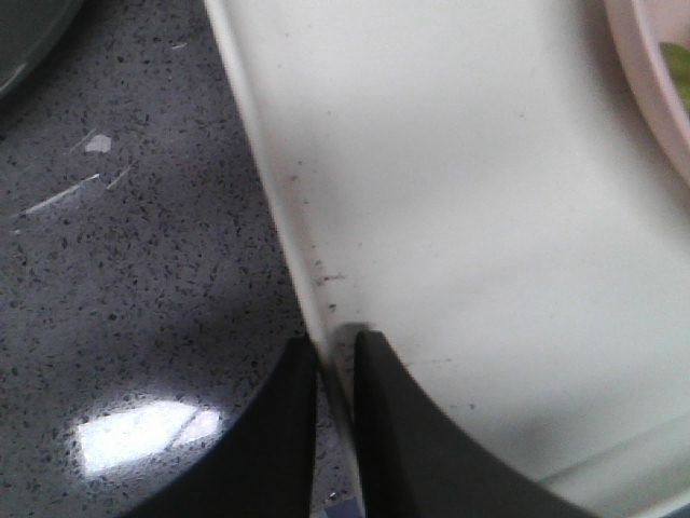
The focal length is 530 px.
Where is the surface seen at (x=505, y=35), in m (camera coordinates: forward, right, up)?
(0.141, 0.046, 0.052)

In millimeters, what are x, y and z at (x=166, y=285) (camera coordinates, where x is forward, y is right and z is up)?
(193, -60, -19)

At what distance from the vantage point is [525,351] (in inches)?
5.50

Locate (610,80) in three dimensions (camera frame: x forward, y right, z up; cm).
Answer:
(14.6, 7.6, 4.2)

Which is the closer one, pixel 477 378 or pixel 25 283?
pixel 477 378

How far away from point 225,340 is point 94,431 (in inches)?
2.29

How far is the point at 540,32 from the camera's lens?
0.142 metres

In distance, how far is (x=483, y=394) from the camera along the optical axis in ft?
0.452

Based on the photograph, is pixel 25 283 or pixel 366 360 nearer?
pixel 366 360

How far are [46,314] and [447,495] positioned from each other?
186mm

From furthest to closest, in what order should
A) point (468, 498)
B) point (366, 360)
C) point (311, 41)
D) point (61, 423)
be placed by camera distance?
point (61, 423), point (311, 41), point (366, 360), point (468, 498)

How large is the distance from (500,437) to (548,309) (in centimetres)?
3.6

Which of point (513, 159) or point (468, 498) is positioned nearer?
point (468, 498)

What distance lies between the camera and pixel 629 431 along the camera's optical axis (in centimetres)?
14.6

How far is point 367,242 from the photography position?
0.133m

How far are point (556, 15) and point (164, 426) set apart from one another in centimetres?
19.0

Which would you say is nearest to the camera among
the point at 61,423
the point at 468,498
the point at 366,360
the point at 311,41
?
the point at 468,498

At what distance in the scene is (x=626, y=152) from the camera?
0.148 m

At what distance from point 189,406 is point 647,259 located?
16.4cm

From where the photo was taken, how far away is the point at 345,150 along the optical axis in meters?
0.134

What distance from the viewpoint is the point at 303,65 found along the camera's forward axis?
0.429 ft

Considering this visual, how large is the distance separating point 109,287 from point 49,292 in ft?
0.091

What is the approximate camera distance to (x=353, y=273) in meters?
0.131
